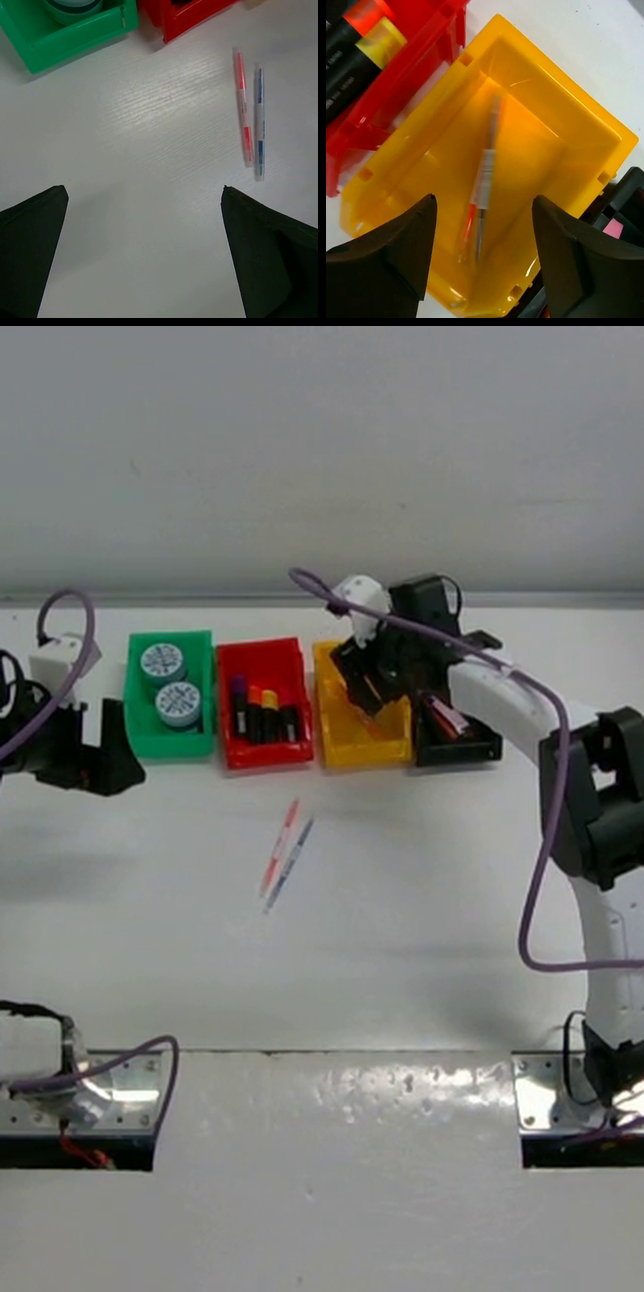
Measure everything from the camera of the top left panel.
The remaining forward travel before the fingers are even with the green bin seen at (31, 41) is 0.160 m.
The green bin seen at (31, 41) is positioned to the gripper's left.
